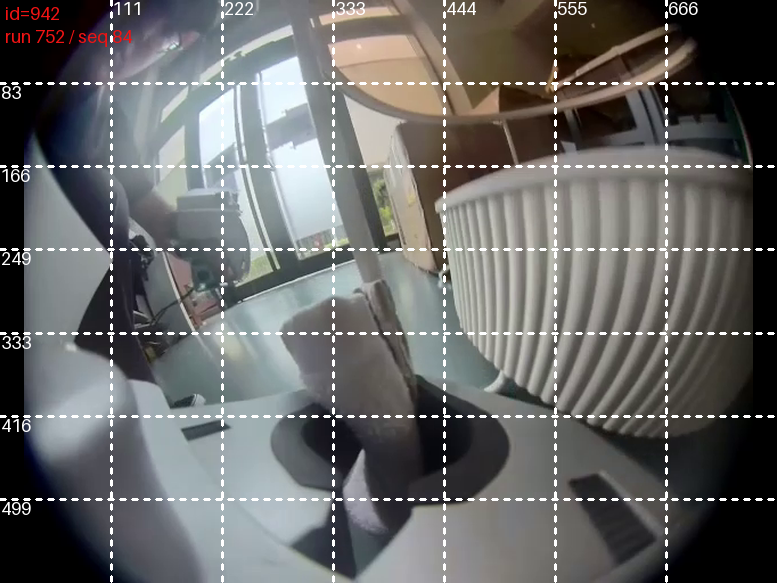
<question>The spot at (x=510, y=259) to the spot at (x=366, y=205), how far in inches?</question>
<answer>55.9 inches.</answer>
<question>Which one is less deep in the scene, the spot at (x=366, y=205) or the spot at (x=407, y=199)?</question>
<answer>The spot at (x=407, y=199).</answer>
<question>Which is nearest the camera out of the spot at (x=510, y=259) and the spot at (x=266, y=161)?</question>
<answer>The spot at (x=510, y=259).</answer>
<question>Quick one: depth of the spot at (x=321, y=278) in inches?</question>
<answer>45.6 inches.</answer>
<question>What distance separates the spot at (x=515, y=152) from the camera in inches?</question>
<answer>12.9 inches.</answer>
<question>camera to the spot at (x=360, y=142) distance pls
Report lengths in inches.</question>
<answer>45.6 inches.</answer>
